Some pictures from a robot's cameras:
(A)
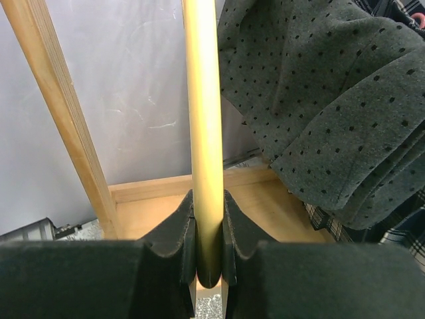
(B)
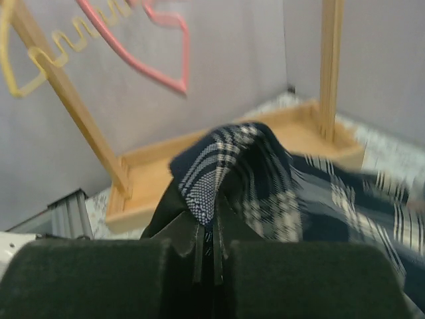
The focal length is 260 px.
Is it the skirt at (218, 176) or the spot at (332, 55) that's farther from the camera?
the spot at (332, 55)
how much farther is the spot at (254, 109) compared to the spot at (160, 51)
~23.8 cm
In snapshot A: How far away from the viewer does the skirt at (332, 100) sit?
~25.6 cm
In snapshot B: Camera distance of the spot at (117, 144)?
~71.5 cm
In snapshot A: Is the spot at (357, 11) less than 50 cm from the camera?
yep
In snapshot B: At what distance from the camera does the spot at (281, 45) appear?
~81.8 cm
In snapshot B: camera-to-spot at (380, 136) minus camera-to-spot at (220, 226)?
~54.2 cm
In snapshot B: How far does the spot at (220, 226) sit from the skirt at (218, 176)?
~2.3 cm
